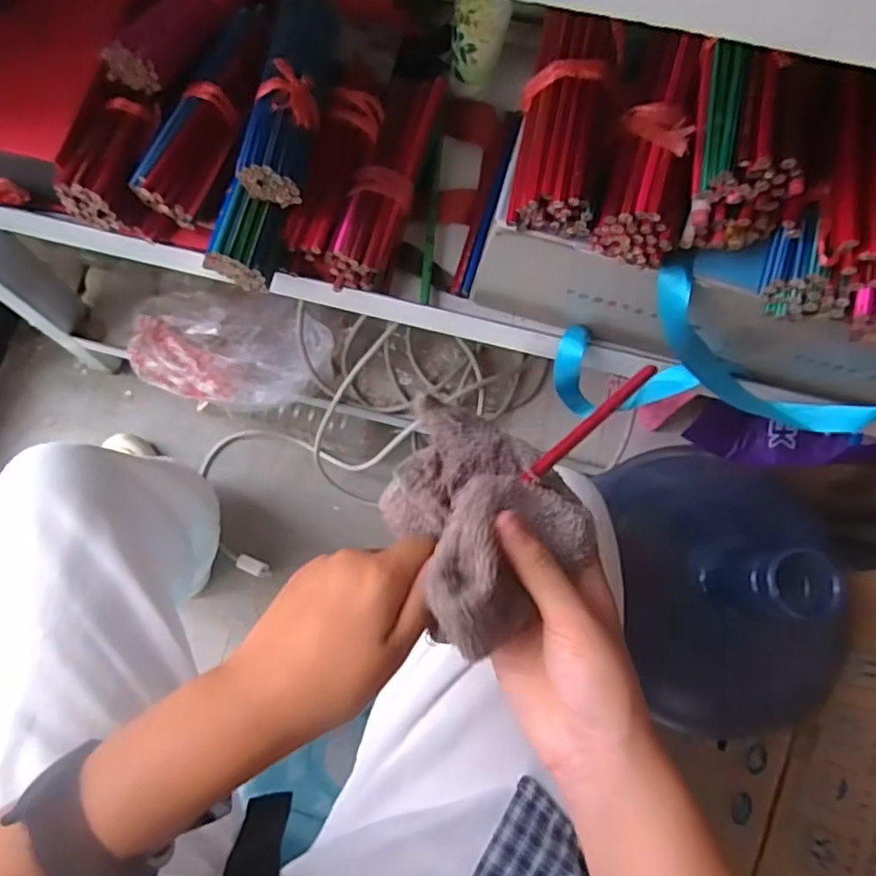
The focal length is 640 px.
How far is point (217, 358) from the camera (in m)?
0.786
